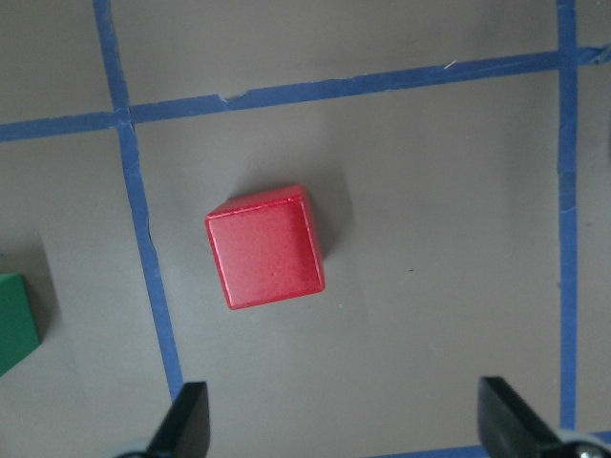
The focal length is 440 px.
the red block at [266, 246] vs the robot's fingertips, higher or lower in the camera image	higher
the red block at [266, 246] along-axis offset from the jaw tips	2 inches
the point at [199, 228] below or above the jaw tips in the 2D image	above
